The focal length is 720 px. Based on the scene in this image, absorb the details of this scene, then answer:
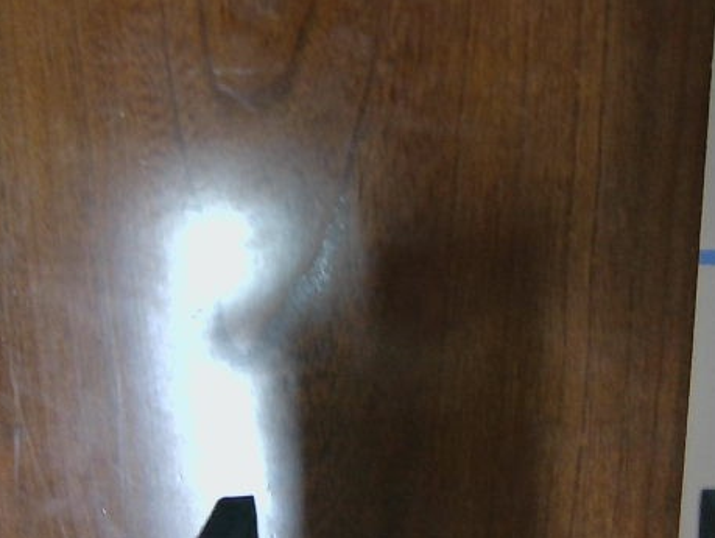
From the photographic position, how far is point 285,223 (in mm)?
249

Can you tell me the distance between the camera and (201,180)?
248 mm

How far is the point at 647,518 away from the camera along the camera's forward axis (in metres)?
0.260

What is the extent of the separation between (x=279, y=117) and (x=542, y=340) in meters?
0.118

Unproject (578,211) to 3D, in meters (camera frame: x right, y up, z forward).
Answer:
(0.075, 0.020, 0.240)

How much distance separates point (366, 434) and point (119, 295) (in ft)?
0.325

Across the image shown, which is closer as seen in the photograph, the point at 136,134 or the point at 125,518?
the point at 136,134

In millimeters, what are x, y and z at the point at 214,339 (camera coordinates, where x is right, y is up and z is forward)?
(-50, -24, 258)

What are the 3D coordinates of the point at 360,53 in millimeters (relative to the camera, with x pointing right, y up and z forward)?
(1, 71, 236)

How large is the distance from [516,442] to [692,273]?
8.6 cm

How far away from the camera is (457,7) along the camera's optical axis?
23.1 centimetres

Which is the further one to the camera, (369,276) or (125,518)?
(125,518)

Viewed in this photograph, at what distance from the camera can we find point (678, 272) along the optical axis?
24.2 centimetres

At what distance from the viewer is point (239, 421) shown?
0.864 ft

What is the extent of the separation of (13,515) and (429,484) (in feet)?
0.499

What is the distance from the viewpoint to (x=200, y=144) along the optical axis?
246 mm

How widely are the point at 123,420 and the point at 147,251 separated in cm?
6.2

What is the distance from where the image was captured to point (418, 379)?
0.840 ft

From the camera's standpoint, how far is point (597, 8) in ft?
0.747

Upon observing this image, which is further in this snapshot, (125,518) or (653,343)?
(125,518)

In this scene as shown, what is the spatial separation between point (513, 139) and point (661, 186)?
0.053 m
